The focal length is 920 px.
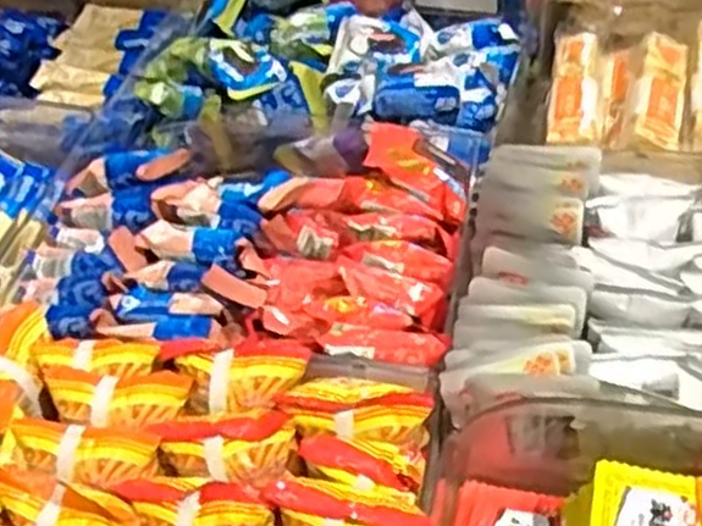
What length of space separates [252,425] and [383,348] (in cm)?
8.8

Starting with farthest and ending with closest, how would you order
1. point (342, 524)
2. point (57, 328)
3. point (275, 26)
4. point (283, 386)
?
point (275, 26)
point (57, 328)
point (283, 386)
point (342, 524)

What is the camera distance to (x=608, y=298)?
0.55m

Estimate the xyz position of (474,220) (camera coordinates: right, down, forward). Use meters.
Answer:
(0.082, -0.028, 0.609)

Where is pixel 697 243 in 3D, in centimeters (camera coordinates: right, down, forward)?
(22.0, -1.3, 57.3)

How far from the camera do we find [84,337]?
22.48 inches

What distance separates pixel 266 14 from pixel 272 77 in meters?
0.12

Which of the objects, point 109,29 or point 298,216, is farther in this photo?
point 109,29

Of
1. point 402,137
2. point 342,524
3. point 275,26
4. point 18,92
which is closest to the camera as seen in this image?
point 342,524

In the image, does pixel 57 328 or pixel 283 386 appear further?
pixel 57 328

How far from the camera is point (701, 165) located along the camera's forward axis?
2.193ft

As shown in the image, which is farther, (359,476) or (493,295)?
(493,295)

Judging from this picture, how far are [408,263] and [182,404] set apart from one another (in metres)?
0.16

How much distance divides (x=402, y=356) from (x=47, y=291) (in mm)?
240

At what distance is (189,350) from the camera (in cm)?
52.0

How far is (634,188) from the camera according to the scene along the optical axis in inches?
23.66

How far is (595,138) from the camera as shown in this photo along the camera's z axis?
674 millimetres

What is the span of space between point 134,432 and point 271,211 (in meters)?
0.18

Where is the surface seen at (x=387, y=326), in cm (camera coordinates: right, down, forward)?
(2.2, 3.7, 53.8)

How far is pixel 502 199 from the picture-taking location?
0.60 meters

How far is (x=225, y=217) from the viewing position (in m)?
0.63

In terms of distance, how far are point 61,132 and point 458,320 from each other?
1.289 feet

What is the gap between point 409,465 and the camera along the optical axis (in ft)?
1.66
